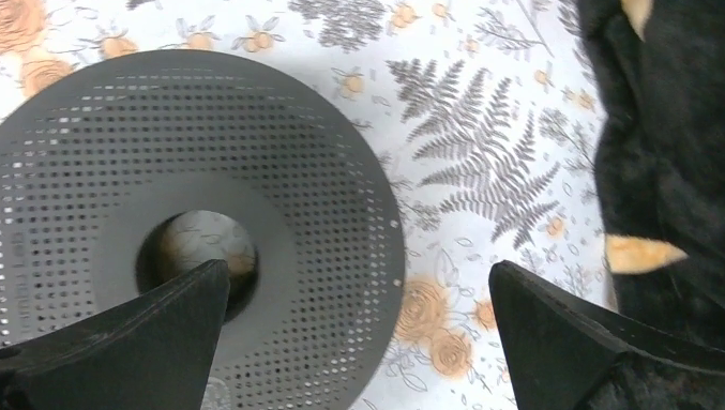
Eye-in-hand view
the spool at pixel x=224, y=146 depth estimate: 0.21 meters.
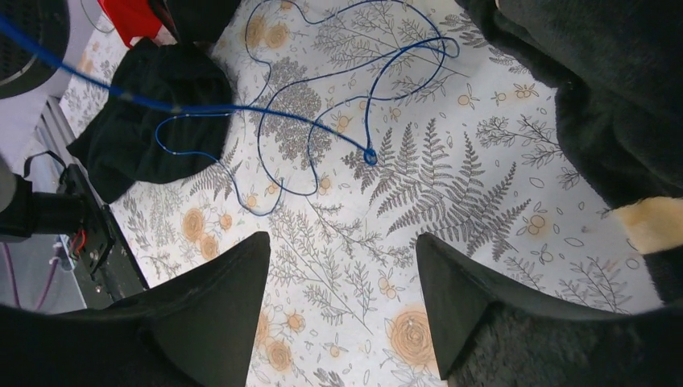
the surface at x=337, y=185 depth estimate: 0.32 meters.
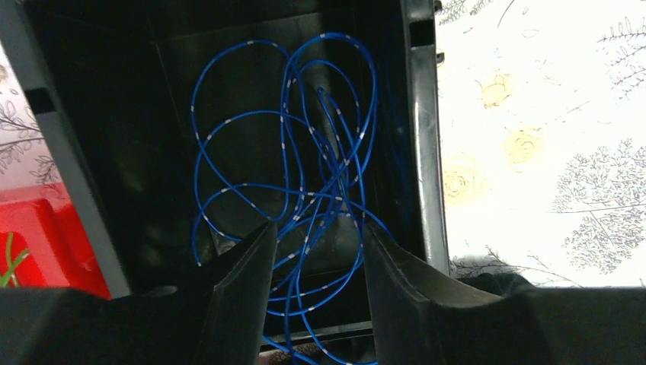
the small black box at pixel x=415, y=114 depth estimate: 0.10 meters.
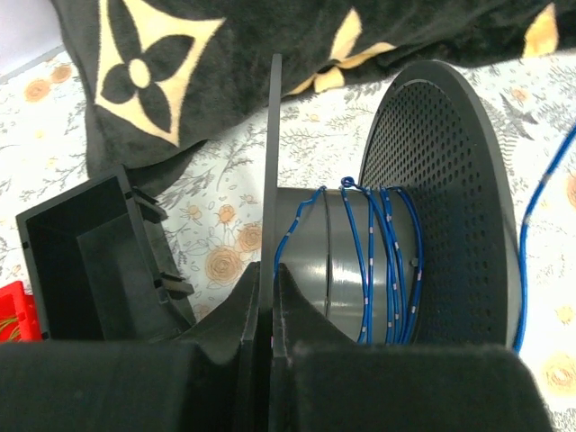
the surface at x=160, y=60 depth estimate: 0.32 meters.
